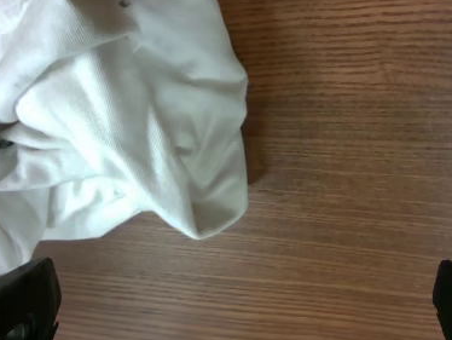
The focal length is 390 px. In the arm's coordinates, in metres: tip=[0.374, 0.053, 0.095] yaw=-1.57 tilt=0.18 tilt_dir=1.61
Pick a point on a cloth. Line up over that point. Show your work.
Cloth: at (53, 50)
Where the gripper would land: (296, 115)
Gap right in the image ≈ -0.082 m
Gap up in the image ≈ 0.041 m
Image right, in the arm's axes = (cos(yaw), sin(yaw)) = (cos(-1.57), sin(-1.57)) = (0.001, -1.000)
Image up, in the arm's axes = (-sin(yaw), cos(yaw)) = (1.000, 0.001)
Move = gap right × image right + gap up × image up = -0.082 × (0.001, -1.000) + 0.041 × (1.000, 0.001) = (0.041, 0.082) m
Goal = tip + move = (0.374, 0.053) + (0.041, 0.082) = (0.415, 0.135) m
Length of the move = √(0.041² + 0.082²) = 0.092 m
Lined up already (within 0.02 m)? 0.092 ≥ 0.02, so no
